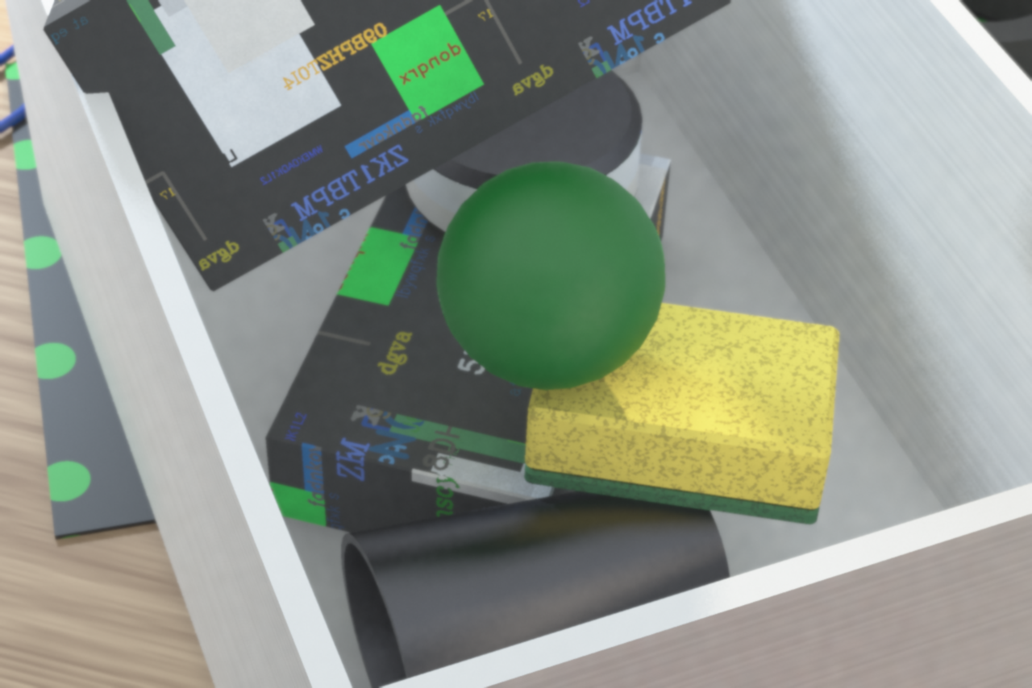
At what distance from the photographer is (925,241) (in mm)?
662

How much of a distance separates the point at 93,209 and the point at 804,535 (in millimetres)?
258

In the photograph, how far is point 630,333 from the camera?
0.577 metres

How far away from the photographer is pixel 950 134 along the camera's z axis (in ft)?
2.065

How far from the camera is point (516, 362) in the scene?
0.576 metres

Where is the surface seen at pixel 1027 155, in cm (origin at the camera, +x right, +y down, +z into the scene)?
(14.8, -5.5, 59.1)

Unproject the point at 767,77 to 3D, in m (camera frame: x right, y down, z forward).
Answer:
(0.092, -0.097, 0.743)

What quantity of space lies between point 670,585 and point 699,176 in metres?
0.250

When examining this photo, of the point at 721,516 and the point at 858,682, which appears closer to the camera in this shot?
the point at 858,682

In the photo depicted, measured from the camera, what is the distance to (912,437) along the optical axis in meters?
0.707

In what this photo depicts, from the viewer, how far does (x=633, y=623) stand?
1.494ft

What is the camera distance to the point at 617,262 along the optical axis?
56.7 cm

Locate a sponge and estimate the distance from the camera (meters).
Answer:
[699, 418], 0.602 meters

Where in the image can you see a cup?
(516,575)

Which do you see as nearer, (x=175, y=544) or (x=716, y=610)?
(x=716, y=610)

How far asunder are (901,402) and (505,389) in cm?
14.1

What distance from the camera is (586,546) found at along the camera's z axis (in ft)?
1.980

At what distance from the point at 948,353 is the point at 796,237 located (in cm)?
10.4

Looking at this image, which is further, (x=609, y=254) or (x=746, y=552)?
(x=746, y=552)
